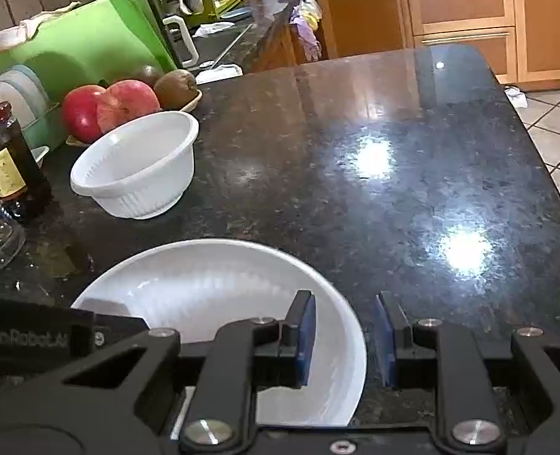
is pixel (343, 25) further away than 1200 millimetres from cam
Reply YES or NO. YES
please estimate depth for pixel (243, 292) About 20.1 centimetres
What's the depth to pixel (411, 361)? About 9.2 centimetres
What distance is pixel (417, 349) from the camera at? About 9.5 centimetres
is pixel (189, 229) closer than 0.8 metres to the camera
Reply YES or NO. YES
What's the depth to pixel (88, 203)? About 49.0 centimetres
